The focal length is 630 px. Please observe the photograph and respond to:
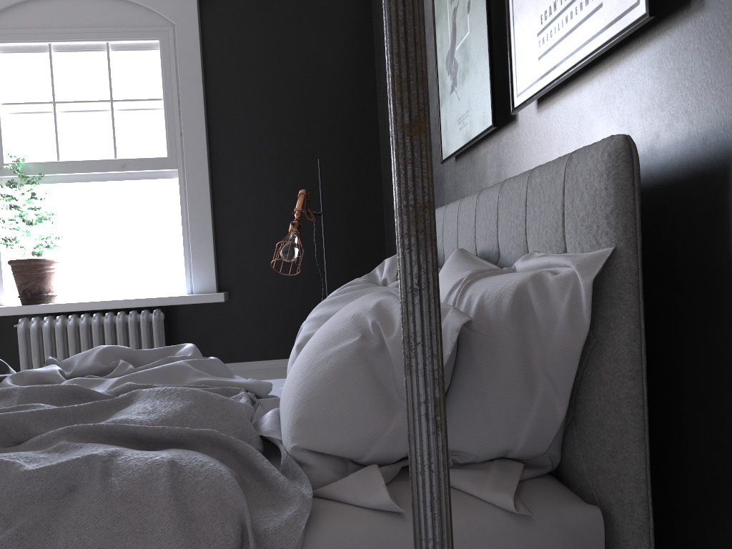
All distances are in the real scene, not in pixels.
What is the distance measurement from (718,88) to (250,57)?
14.9ft

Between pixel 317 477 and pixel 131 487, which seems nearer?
pixel 131 487

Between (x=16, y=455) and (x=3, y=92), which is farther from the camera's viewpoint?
(x=3, y=92)

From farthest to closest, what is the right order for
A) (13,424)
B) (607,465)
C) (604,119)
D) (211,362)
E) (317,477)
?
(211,362), (13,424), (604,119), (317,477), (607,465)

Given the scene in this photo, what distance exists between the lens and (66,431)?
1573mm

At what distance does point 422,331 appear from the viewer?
0.51 meters

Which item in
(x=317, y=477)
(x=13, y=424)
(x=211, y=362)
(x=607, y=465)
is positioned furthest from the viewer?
(x=211, y=362)

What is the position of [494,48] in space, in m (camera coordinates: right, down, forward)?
(0.46, -0.86, 2.29)

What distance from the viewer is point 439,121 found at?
2.95 m

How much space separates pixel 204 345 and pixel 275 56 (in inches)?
95.2

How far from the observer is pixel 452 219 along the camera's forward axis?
2392 millimetres

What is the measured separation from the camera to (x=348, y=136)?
523 centimetres

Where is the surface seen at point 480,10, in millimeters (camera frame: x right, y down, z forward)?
(408, -991, 2270)

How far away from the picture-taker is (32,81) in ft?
16.0

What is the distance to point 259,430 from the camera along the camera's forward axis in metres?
1.72

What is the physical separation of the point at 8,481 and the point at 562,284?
1.18m

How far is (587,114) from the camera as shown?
1619mm

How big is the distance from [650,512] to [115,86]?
16.1 feet

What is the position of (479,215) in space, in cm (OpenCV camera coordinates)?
(37, -23, 204)

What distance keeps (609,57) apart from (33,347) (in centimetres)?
446

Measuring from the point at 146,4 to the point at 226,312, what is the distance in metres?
2.46

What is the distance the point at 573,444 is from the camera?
1405mm

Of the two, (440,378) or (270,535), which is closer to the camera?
(440,378)
